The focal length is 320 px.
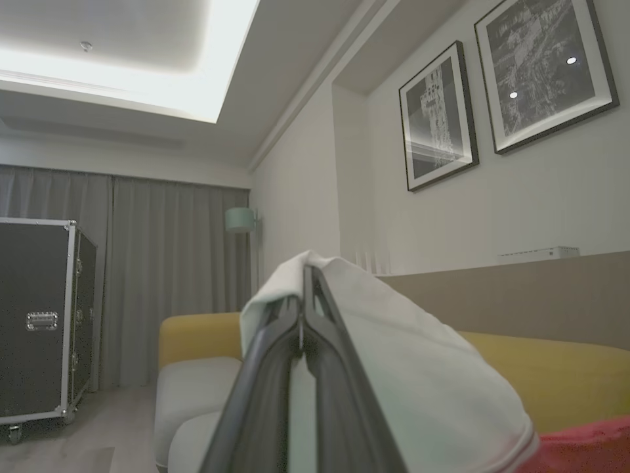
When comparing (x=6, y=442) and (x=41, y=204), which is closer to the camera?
(x=6, y=442)

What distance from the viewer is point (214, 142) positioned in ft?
10.330

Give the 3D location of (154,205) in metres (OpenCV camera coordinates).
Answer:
(-1.630, -0.319, 3.182)

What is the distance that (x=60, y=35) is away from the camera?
6.595ft

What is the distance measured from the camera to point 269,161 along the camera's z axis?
3091mm

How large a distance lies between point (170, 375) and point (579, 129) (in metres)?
2.205

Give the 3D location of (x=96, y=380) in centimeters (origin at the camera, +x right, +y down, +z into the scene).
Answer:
(-190.7, 125.0, 260.0)

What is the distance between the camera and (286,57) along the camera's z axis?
2132 mm

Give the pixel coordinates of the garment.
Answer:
[416,380]

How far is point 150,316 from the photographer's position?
2.944 metres

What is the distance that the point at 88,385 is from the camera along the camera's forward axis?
241.3cm

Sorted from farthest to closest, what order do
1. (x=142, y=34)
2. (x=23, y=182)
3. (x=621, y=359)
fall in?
(x=23, y=182)
(x=142, y=34)
(x=621, y=359)

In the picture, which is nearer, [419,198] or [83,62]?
[419,198]

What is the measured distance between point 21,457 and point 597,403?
229.1 centimetres

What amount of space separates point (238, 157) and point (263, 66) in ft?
4.521

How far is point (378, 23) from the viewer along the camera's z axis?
1.662m

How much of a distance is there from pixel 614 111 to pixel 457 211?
0.630 meters

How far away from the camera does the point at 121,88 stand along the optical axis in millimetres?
2548
